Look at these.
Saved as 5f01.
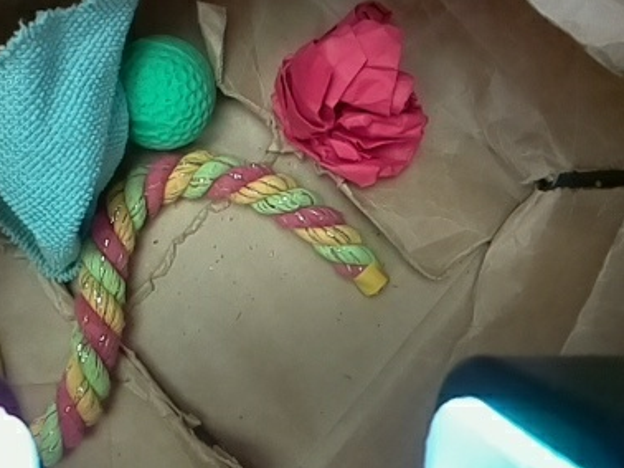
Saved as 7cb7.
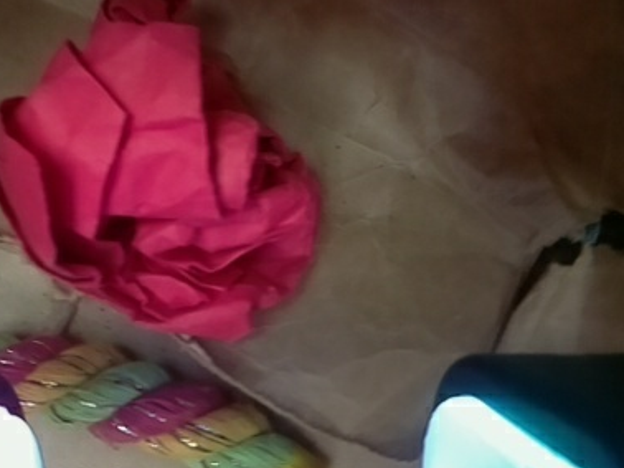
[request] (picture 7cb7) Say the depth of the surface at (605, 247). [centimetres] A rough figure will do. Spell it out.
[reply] eleven centimetres
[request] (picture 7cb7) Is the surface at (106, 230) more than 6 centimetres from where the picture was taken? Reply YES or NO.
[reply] YES
